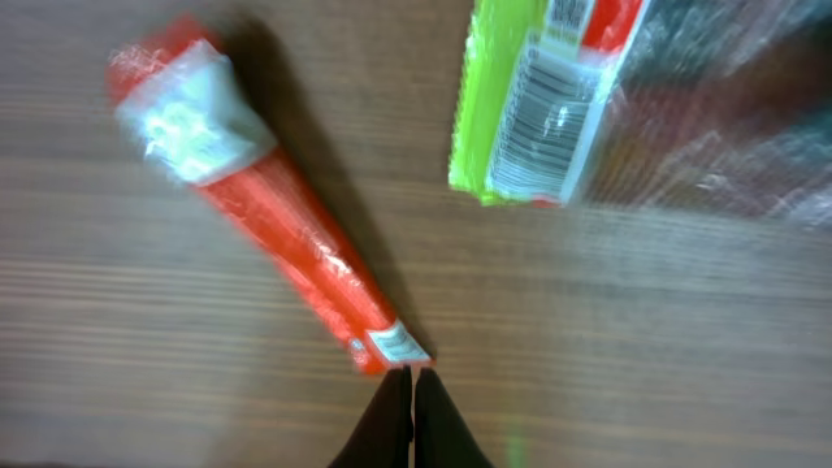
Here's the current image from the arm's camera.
In this wrist-cam shot, is the green packet near 547,47 right of the fingers? Reply YES or NO.

YES

In this wrist-cam shot, is the red-orange snack packet near 203,134 right of the fingers? Reply YES or NO.

NO

Distance from the jaw tips to the green packet near 547,47 along the approach axis? Roughly is fine.

About 2 cm along the axis.

The red-orange snack packet near 203,134: how far above or below the gripper axis, as the wrist camera sees it? Roughly is fine.

You need 5 cm up.

How far does the TCP still need to travel forward to reach the level of the red-orange snack packet near 203,134? Roughly is fine.

Estimated 3 cm.

